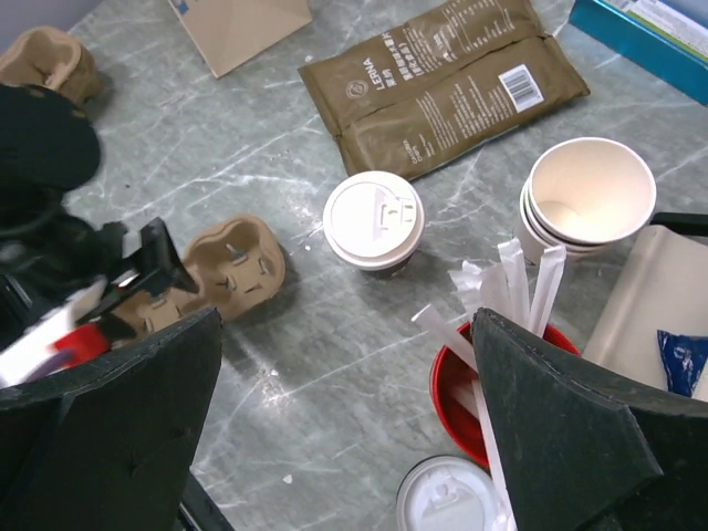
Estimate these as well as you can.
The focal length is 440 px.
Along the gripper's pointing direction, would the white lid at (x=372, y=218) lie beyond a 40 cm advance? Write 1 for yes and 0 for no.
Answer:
0
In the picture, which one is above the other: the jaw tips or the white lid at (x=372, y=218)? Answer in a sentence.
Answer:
The white lid at (x=372, y=218) appears above the jaw tips in the picture.
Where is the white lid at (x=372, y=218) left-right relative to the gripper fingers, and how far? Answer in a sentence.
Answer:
It comes to 1.2 cm to the right.
